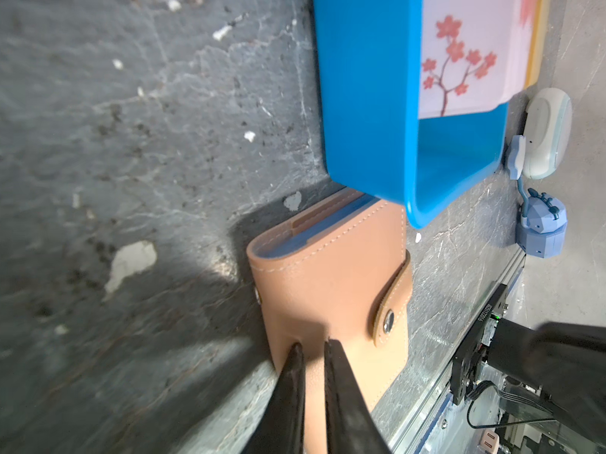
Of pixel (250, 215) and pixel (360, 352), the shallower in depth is pixel (250, 215).
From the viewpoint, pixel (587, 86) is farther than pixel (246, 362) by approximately 30.8 cm.
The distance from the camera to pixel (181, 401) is 8.1 cm.
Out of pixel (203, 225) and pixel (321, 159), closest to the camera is pixel (203, 225).
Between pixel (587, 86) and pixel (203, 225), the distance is 65.1 cm.
